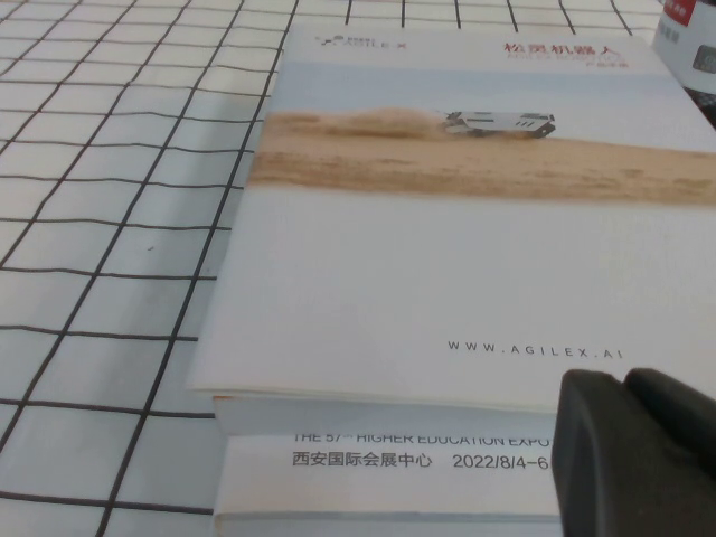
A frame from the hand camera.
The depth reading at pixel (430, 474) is 203 mm.
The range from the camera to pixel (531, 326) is 220 mm.
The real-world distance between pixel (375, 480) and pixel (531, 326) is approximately 70 mm.
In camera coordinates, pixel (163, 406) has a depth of 271 mm.
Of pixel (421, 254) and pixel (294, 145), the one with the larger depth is pixel (294, 145).
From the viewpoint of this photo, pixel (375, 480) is 202 mm away.
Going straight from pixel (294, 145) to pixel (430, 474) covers 161 mm.
